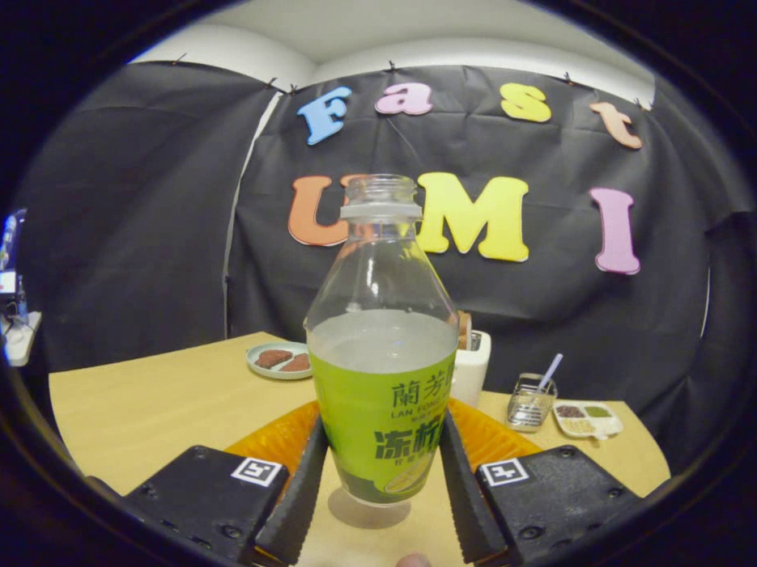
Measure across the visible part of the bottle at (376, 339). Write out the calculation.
Real span ≈ 5.8 cm
Opposite edges: (309, 353), (458, 324)
Apparent span = sqrt((458 - 309)^2 + (353 - 324)^2) = 152 px
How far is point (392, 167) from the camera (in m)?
0.738
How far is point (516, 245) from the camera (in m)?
0.621
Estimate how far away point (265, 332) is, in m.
0.865
